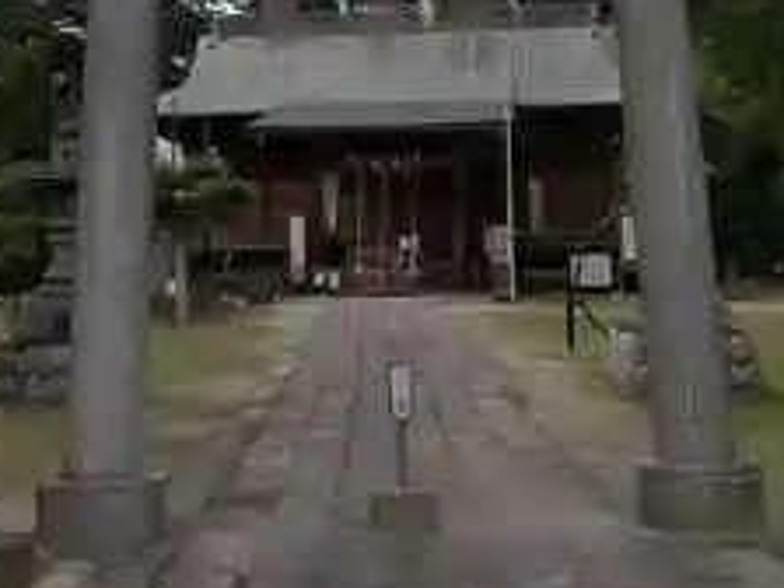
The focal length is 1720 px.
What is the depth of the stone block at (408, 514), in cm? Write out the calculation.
Opposite edges: (369, 510), (439, 512)
Physical span ≈ 33.4 cm
Span in the image = sqrt((439 - 369)^2 + (512 - 510)^2) = 70 px
Distance = focal length * physical span / span in the image = 1720 * 33.4 / 70 = 820.7 cm
